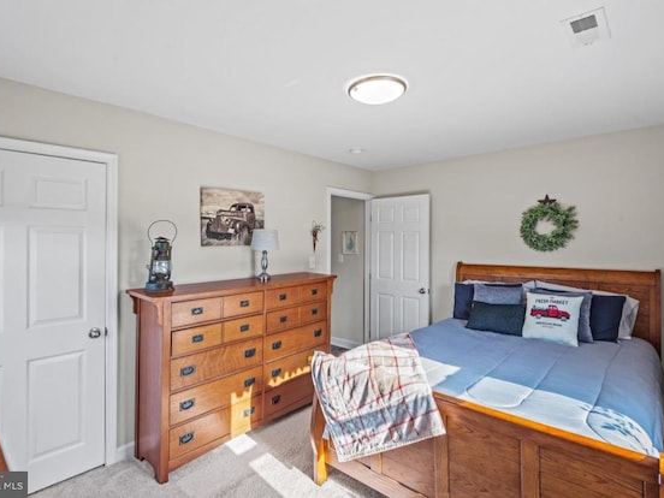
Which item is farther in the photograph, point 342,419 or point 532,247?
point 532,247

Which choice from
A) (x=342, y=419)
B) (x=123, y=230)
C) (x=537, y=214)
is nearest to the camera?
(x=342, y=419)

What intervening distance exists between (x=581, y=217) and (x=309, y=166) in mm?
2702

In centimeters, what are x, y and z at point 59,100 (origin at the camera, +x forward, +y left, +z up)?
(230, 174, 95)

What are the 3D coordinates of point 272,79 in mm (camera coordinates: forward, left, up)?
(2172, 357, 1015)

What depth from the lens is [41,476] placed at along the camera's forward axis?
2225 mm

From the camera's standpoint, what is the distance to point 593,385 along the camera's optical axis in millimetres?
1959

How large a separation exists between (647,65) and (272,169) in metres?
2.84

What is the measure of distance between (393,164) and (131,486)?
3.88m

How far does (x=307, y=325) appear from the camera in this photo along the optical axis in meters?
3.25

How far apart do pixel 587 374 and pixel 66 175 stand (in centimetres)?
343

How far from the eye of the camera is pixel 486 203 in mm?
3910

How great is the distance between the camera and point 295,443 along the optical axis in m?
2.71

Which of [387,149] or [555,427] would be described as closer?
[555,427]

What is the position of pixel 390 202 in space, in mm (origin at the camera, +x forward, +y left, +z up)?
(4605, -743, 591)

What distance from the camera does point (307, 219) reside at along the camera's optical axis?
395cm

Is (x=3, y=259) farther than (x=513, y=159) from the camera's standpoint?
No

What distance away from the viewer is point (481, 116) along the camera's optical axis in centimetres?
277

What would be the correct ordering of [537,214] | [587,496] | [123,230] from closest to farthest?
[587,496], [123,230], [537,214]

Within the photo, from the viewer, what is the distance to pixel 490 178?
388 centimetres

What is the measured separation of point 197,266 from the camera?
9.82 ft

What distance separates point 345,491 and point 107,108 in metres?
2.95

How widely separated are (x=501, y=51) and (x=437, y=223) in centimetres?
255
